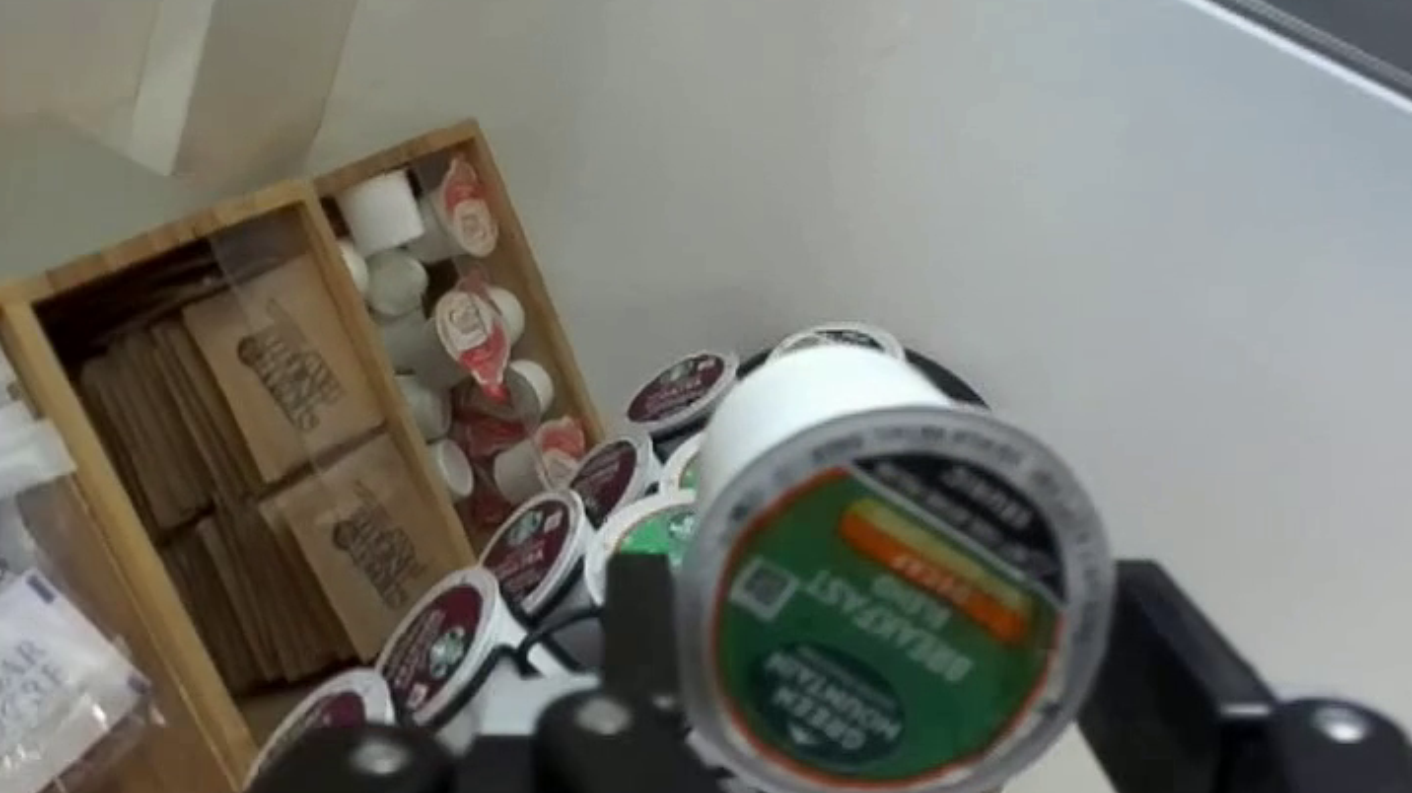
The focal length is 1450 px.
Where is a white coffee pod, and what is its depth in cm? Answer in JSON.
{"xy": [894, 622], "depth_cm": 16.0}
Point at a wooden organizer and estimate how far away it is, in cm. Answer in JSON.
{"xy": [172, 768], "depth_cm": 40.2}
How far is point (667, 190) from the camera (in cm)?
58.1
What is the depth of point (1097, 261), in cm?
53.0
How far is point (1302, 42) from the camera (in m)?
0.506
